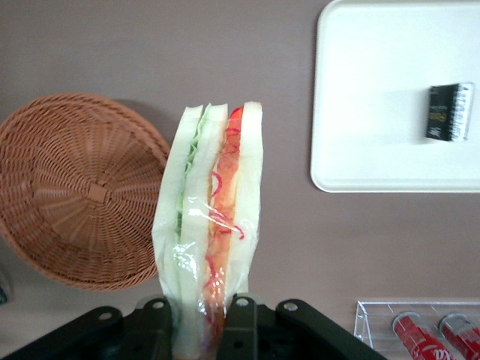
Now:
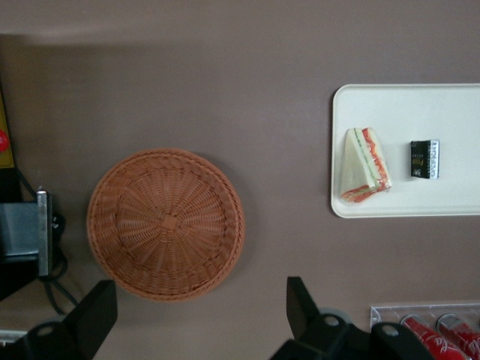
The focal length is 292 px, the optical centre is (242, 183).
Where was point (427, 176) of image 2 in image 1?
[449, 138]
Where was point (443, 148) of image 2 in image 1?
[477, 96]
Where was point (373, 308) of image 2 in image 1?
[359, 303]
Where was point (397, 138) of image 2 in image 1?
[411, 81]
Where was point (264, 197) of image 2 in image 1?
hidden
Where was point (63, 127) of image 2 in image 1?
out of view
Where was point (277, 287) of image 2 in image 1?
hidden
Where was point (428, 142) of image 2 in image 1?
[456, 86]
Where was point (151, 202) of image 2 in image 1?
[73, 167]
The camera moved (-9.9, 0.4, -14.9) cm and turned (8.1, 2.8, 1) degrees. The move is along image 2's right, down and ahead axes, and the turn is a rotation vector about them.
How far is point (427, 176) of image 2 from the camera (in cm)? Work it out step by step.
Same point in image 1: (449, 138)
Lens distortion: small
With the camera's turn undone = (449, 138) rotated by (-8.1, -2.8, -1) degrees = (426, 177)
Disparity in x = 426 - 427 = -1 px, too small to triangulate
Depth by eye ≈ 54.3 cm
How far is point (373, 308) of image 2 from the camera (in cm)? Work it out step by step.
Same point in image 1: (359, 303)
Lens distortion: small
With the camera's turn undone = (359, 303) rotated by (-8.1, -2.8, -1) degrees = (353, 350)
Disparity in y = 350 - 308 = 42 px
Pixels from centre = 350 - 183 = 167 px
Depth = (focal length * move down - pixels from centre * move ahead) / disparity = (292 * 0.4 - 167 * (-14.9)) / 42 = (116.8 - (-2488.3)) / 42 = 2605.1 / 42 = 62.0 cm
